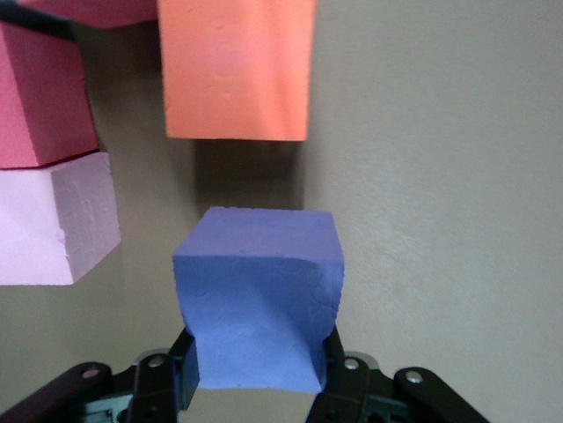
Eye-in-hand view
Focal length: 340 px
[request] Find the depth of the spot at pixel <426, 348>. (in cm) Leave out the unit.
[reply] 24.8
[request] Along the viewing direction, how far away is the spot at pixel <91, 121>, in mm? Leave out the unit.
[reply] 206
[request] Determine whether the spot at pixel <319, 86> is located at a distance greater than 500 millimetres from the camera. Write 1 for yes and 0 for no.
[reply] 0
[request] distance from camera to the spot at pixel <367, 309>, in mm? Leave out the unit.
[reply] 239
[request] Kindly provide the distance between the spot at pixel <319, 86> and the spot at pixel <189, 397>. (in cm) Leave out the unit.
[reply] 16.5
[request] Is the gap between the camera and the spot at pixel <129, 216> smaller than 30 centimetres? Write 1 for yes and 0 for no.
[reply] 1
